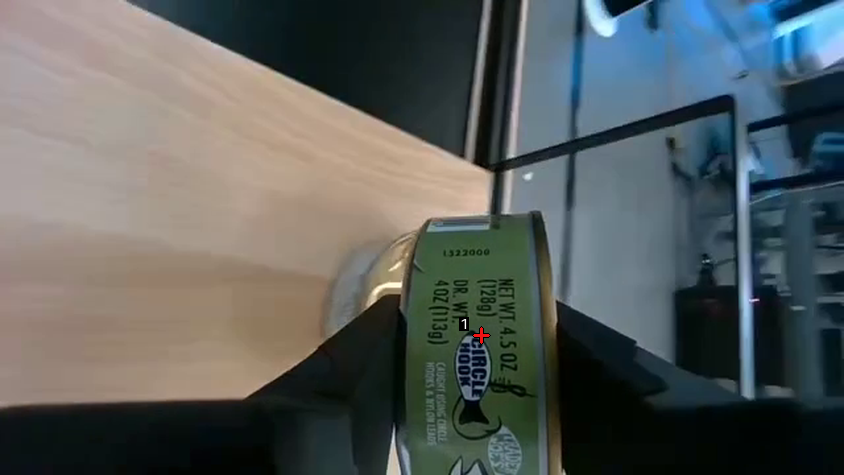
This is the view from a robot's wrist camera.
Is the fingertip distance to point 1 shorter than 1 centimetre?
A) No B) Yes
A
